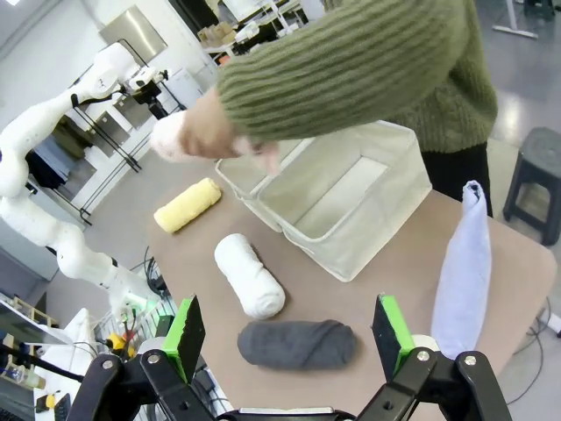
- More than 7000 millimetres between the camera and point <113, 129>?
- No.
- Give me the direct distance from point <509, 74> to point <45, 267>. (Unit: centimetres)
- 581.1 centimetres.
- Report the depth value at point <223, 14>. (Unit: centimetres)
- 324.9 centimetres.
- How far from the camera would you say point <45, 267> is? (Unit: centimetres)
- 371.7 centimetres.
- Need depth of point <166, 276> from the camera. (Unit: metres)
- 0.882 metres.
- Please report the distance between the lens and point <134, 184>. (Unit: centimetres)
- 376.1 centimetres.
